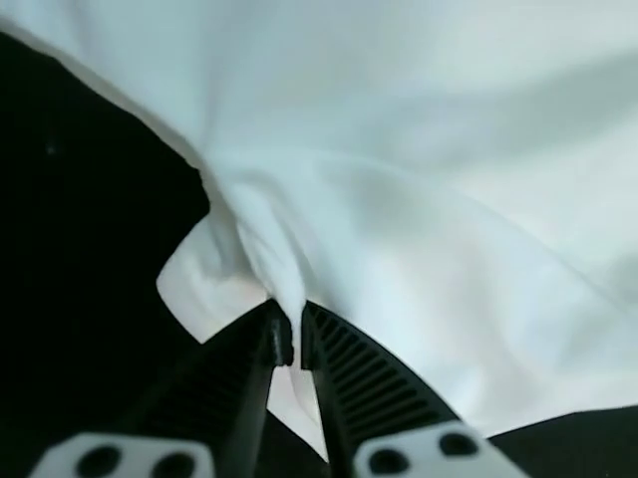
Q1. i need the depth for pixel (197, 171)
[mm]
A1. 138 millimeters.

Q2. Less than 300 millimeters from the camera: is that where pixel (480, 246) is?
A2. Yes.

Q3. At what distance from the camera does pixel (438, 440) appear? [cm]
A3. 8.9 centimeters.

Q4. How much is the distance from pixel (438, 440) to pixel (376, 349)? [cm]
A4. 3.5 centimeters.

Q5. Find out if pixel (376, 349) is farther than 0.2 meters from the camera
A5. No.

